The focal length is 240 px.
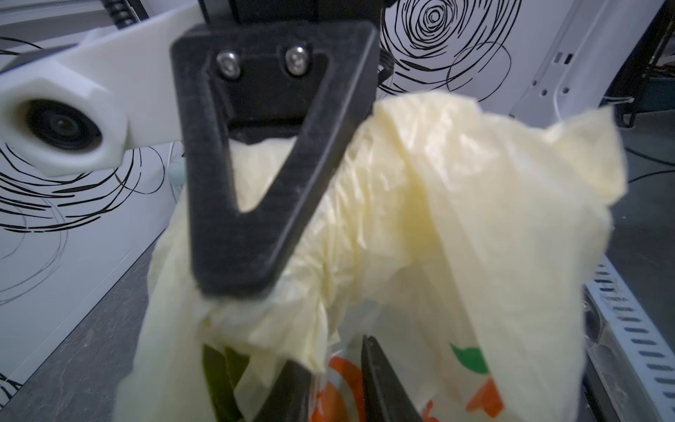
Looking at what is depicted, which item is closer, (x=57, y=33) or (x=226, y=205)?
(x=226, y=205)

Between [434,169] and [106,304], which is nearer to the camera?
[434,169]

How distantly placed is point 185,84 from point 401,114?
2.53 inches

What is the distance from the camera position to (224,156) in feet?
0.202

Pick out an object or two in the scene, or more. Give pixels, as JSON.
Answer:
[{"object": "pineapple", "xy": [218, 380]}]

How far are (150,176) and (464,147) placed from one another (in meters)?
0.764

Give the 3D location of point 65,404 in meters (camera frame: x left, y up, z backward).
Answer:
(0.388, -0.257, -0.338)

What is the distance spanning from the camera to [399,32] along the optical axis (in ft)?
1.633

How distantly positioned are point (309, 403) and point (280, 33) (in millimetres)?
112

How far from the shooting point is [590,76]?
22.3cm

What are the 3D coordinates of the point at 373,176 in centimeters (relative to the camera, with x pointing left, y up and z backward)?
(-1.0, 0.9, -6.1)

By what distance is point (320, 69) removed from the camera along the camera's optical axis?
0.235 feet

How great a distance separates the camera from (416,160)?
6.0 centimetres

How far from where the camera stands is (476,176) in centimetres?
5.7

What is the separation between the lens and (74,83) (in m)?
0.089

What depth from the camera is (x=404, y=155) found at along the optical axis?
62 millimetres

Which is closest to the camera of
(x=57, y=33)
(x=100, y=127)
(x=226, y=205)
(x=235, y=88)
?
(x=226, y=205)

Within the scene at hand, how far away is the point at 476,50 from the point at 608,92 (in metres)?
0.326
